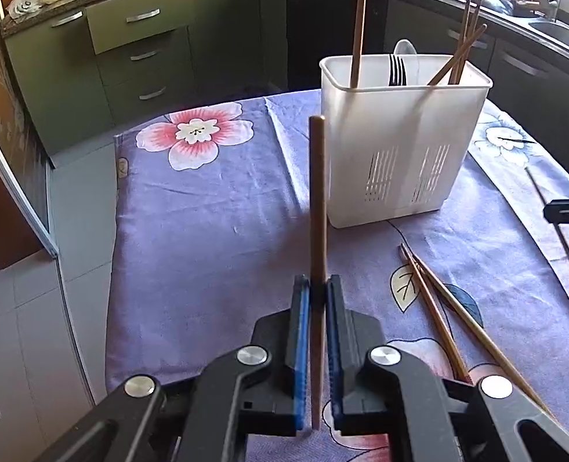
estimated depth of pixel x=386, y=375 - 7.4 cm
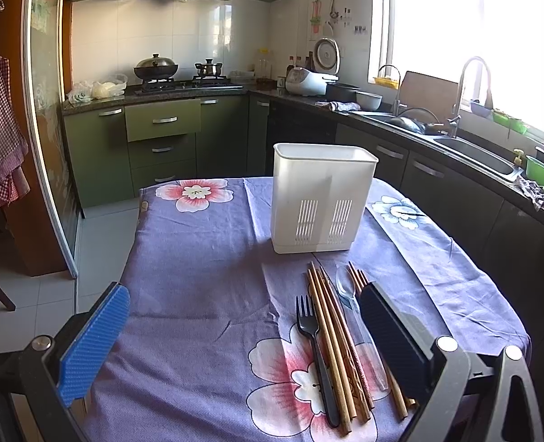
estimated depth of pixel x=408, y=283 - 38.3 cm
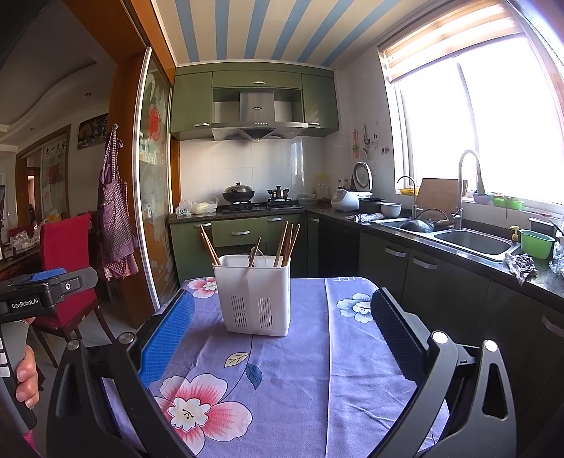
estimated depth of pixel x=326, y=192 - 251.4 cm
